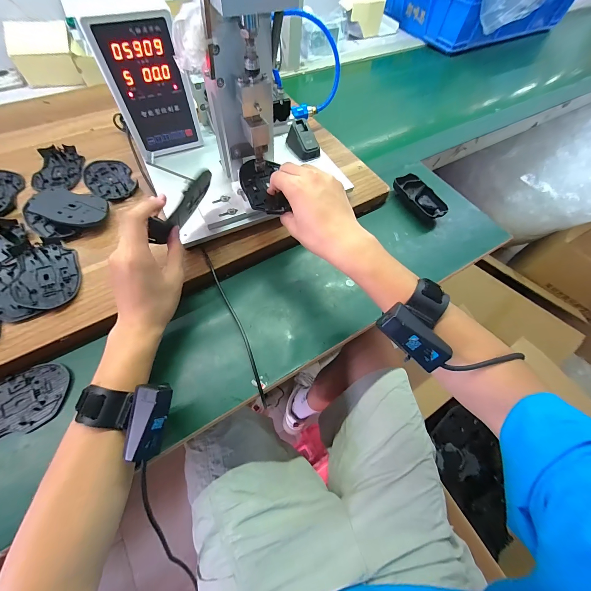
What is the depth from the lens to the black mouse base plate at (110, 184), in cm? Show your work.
Edge pixels: (83, 181), (137, 181)
Real size parallel to the image plane ≈ 9.3 cm
Size in the image = 137 - 83 = 54 px
Focal length ≈ 270 px
Depth = focal length * real size / size in the image = 270 * 9.3 / 54 = 46.5 cm
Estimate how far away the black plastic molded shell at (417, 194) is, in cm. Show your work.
Edge pixels: (397, 177), (440, 217)
Real size parallel to the image plane ≈ 11.1 cm
Size in the image = sqrt((440 - 397)^2 + (217 - 177)^2) = 59 px
Depth = focal length * real size / size in the image = 270 * 11.1 / 59 = 50.8 cm
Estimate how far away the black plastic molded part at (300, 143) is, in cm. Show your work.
Edge pixels: (294, 119), (315, 159)
Real size parallel to the image plane ≈ 8.1 cm
Size in the image = sqrt((315 - 294)^2 + (159 - 119)^2) = 45 px
Depth = focal length * real size / size in the image = 270 * 8.1 / 45 = 48.6 cm
